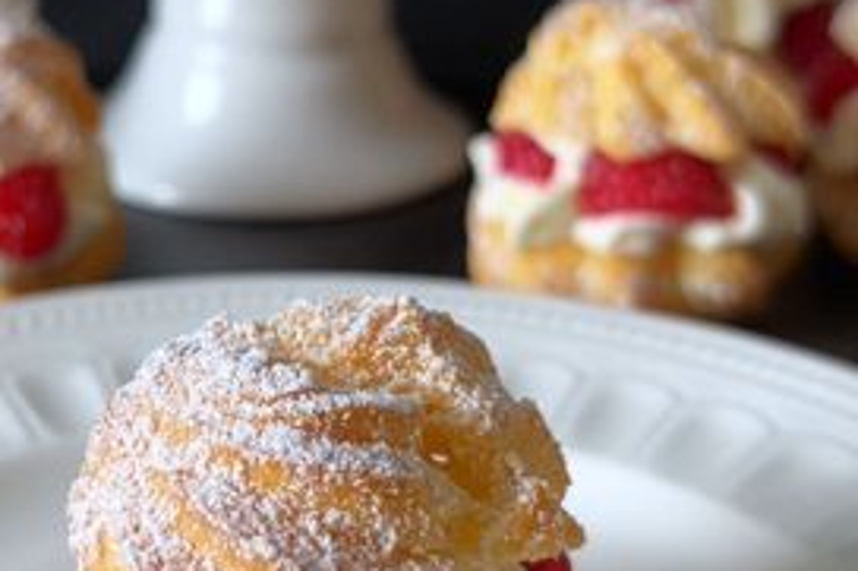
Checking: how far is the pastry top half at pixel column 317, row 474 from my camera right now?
15.9 in
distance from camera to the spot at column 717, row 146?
22.4 in
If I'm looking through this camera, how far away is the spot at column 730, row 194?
22.7 in
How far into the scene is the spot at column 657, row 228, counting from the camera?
22.6 in
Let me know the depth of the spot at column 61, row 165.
22.8 in
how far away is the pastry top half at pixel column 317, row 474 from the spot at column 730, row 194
7.3 in
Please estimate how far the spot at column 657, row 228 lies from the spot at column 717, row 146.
0.6 in
